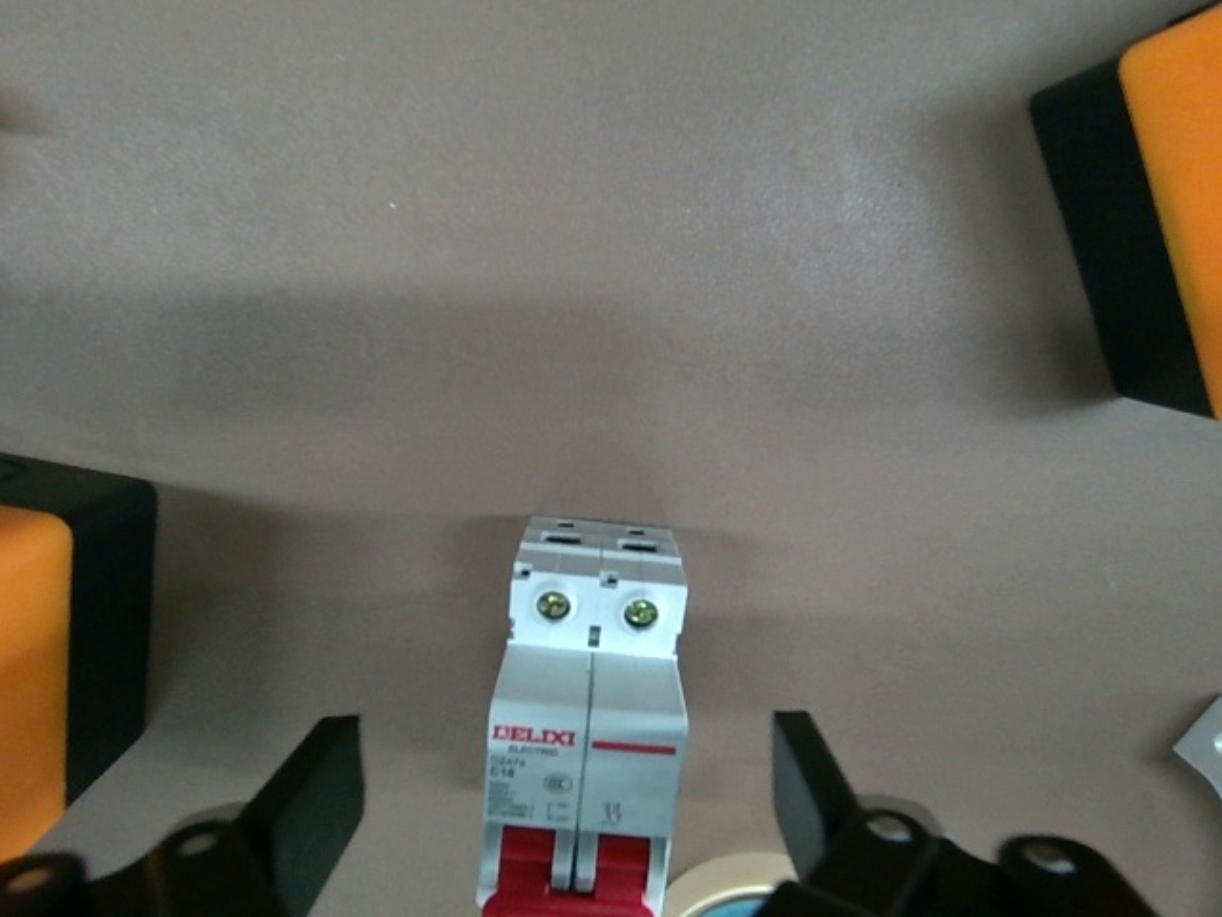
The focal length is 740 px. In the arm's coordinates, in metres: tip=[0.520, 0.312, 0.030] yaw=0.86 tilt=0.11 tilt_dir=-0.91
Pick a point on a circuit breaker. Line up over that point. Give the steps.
Circuit breaker: pixel (585, 717)
Going straight down, the gripper lands at: (566, 730)
Gap right in the picture ~ 0.006 m
Gap up in the picture ~ 0.021 m
Picture right, in the arm's axes = (cos(yaw), sin(yaw)) = (cos(0.86), sin(0.86)) = (0.652, 0.758)
Picture up, in the arm's axes = (-sin(yaw), cos(yaw)) = (-0.758, 0.652)
Move = gap right * picture right + gap up * picture up = 0.006 * (0.652, 0.758) + 0.021 * (-0.758, 0.652) = (-0.012, 0.018) m
Target = tip + move = (0.520, 0.312) + (-0.012, 0.018) = (0.508, 0.330) m
Length of the move = sqrt((-0.012)**2 + 0.018**2) = 0.022 m
Lined up before moving (within 0.02 m)? 0.022 >= 0.02, so no
